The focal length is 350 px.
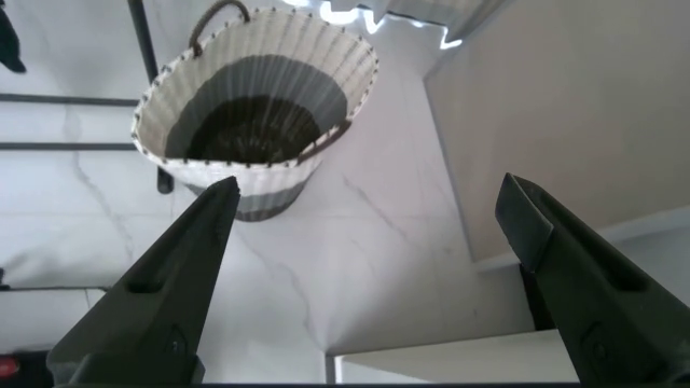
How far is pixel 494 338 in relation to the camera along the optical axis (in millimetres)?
1103

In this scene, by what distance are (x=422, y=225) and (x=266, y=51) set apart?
76.2 cm

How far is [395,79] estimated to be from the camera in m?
1.43

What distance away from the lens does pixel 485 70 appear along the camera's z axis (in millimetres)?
1229

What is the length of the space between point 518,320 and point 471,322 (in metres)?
0.20

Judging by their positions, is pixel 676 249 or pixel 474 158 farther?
pixel 474 158

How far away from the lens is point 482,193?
122.0cm

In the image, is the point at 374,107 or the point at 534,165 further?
the point at 374,107

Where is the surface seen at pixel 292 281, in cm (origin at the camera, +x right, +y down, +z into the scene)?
(-13.9, 25.7, 101.5)

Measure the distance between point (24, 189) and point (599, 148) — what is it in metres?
1.49

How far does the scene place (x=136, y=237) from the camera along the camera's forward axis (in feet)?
3.03

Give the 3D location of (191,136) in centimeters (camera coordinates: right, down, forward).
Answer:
(-37.0, -14.2, 86.3)

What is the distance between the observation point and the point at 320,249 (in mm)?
1081

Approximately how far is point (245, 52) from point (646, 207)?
1.02 meters

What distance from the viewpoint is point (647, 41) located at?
0.82m

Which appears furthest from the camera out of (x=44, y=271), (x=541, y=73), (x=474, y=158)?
(x=474, y=158)

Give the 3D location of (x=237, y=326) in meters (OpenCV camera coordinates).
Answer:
(-0.274, 0.354, 0.927)

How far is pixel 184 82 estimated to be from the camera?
707 mm

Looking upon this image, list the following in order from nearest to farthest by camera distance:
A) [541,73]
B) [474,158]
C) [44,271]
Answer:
[44,271] → [541,73] → [474,158]

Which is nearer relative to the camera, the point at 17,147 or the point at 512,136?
the point at 17,147

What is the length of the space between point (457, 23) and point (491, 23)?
383 millimetres

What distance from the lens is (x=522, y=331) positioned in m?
1.22

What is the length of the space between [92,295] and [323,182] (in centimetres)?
69.7
